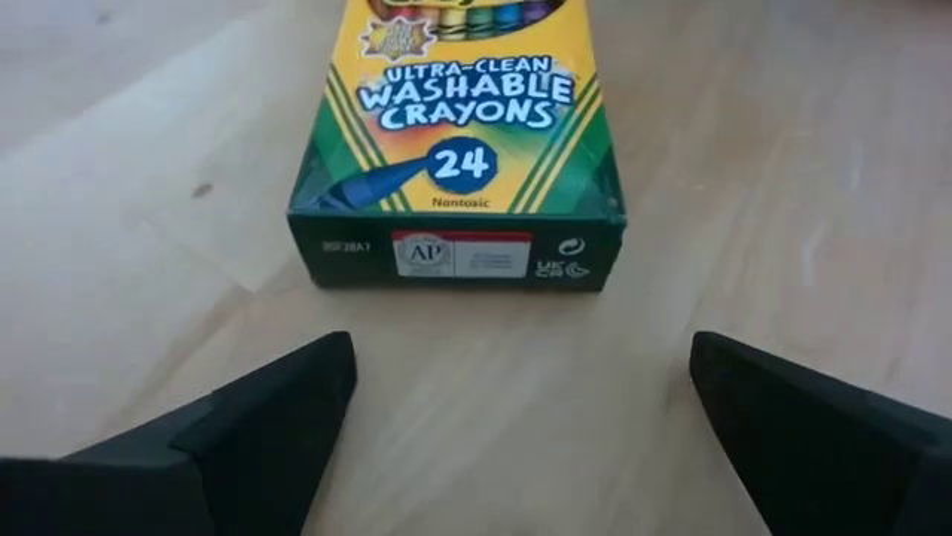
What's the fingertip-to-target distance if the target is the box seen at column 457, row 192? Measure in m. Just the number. 0.040
